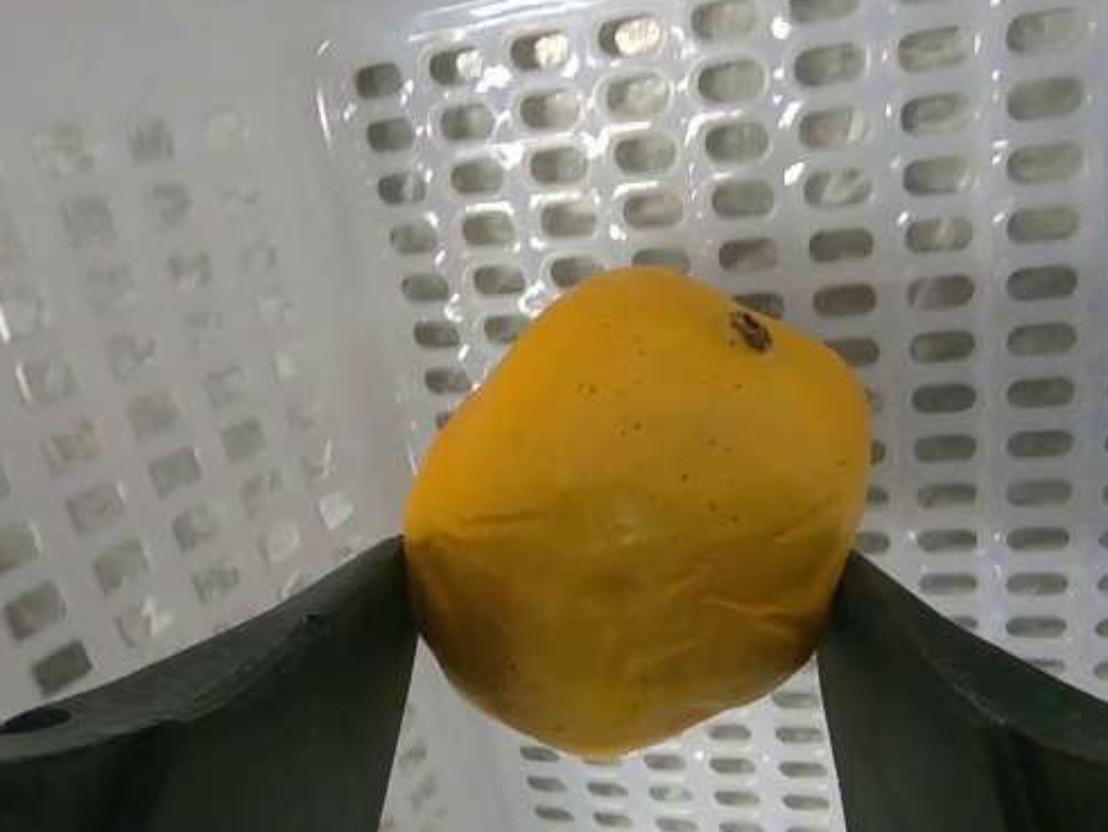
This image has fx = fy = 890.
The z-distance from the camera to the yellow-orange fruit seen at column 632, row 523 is 4 in.
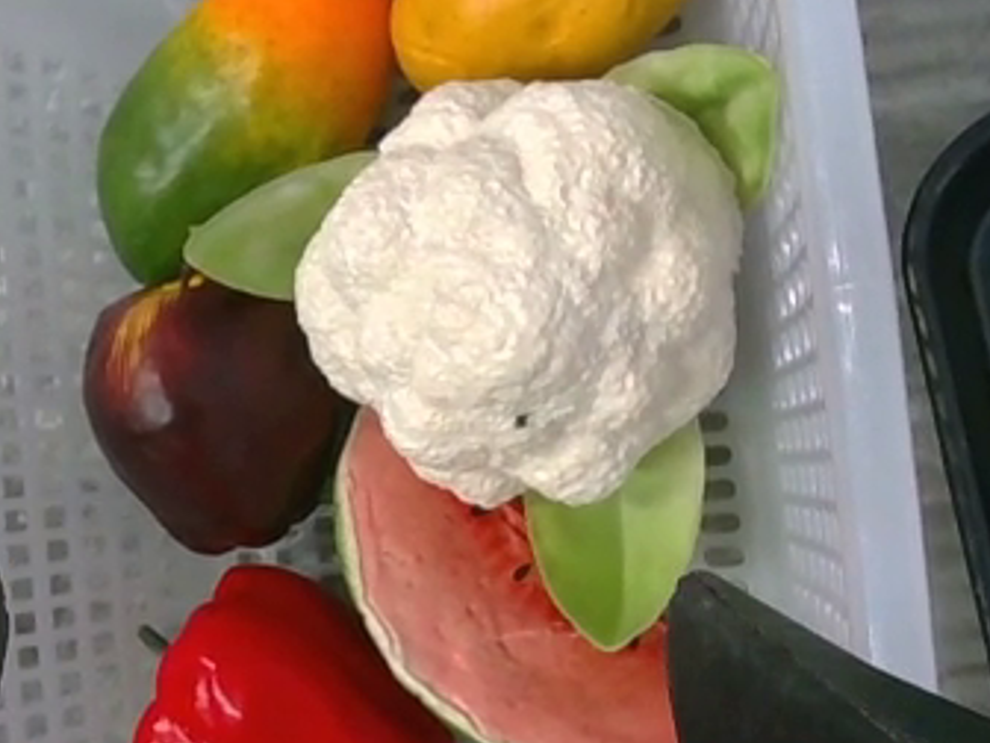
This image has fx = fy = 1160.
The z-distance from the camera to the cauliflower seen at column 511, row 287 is 10 in.
